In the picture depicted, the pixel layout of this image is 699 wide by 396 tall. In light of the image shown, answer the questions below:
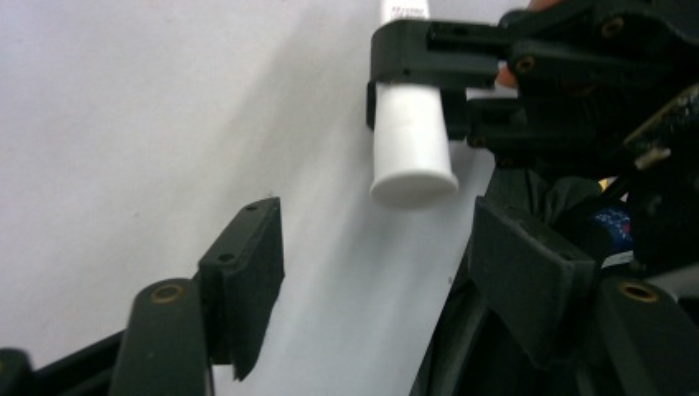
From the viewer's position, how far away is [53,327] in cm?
12.6

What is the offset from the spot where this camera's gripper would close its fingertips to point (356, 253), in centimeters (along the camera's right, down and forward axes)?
(-0.6, 1.9, 6.0)

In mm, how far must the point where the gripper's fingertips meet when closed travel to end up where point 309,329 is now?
72

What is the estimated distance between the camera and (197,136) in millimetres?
160

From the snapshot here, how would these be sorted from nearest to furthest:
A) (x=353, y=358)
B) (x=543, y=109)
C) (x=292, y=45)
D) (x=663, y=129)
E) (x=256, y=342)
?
(x=256, y=342), (x=663, y=129), (x=543, y=109), (x=353, y=358), (x=292, y=45)

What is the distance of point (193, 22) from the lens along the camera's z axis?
0.565 feet

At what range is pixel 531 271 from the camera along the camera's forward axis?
74 millimetres

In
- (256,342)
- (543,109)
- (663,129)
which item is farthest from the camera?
(543,109)

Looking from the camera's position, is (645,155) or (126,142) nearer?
(645,155)

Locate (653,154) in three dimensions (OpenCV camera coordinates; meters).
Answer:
(0.103, -0.015, 0.120)

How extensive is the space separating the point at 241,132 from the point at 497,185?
0.15 m

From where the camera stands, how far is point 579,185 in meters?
0.25

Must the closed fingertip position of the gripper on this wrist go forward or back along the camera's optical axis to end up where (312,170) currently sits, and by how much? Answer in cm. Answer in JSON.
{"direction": "forward", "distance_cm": 6.2}

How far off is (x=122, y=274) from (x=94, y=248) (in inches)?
0.57

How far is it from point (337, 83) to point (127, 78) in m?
0.10

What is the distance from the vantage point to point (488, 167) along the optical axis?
21.8 cm

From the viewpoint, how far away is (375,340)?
6.55 inches

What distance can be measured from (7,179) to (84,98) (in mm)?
41

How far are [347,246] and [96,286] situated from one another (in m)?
0.10

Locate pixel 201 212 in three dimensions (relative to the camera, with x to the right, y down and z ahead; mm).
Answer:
(-63, 6, 153)

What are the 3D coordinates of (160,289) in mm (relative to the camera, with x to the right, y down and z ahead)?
(-36, 17, 68)

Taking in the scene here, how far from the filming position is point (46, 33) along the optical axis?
148mm

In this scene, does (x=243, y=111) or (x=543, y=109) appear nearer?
(x=543, y=109)

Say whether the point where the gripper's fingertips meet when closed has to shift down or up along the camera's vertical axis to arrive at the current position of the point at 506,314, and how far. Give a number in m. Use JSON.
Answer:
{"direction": "down", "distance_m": 0.020}

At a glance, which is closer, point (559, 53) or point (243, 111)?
point (559, 53)

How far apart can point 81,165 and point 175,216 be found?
4.0 cm

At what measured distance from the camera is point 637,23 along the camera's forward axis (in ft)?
0.29
